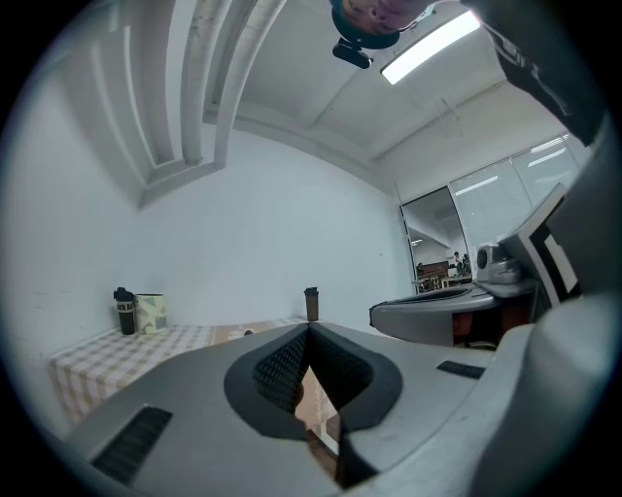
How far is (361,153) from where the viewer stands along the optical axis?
2025 millimetres

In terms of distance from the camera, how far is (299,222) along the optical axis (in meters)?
1.12

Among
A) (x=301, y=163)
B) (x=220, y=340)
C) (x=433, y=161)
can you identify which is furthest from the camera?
(x=433, y=161)

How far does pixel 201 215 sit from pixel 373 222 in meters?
1.64

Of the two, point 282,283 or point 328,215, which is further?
point 328,215

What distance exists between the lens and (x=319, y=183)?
132.0 centimetres

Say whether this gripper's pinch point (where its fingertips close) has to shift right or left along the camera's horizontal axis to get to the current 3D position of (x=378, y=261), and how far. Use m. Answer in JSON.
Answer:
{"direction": "right", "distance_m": 0.720}

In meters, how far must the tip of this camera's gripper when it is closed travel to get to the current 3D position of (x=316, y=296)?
0.80

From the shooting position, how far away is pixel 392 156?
1.99 m

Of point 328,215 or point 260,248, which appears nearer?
point 260,248

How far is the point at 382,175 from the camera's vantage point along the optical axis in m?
2.19

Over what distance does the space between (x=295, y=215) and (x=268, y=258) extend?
398 millimetres

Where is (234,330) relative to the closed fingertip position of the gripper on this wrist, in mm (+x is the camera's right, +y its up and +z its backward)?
(-414, -385, -554)

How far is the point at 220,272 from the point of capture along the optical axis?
2.597 ft

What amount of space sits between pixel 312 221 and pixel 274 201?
0.34m

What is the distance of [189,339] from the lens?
1.553 ft

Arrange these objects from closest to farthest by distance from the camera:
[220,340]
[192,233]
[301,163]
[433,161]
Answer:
1. [220,340]
2. [192,233]
3. [301,163]
4. [433,161]

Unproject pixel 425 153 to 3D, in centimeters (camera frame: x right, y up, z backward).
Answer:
(160.2, 133.3, -154.5)

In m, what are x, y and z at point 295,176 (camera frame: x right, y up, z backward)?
(-0.137, 0.632, -1.205)

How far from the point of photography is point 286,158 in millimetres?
1200

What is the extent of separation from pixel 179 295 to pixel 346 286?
3.957 ft

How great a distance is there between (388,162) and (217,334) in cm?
293.7

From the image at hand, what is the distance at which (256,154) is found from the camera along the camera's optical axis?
3.470 feet

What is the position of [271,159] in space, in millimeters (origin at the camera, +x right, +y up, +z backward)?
(-341, 759, -1121)

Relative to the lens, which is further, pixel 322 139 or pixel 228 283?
pixel 322 139

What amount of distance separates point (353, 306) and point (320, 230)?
73.0 cm

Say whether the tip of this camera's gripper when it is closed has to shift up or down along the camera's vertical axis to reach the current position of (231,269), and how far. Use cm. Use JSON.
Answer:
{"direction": "down", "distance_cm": 7.8}
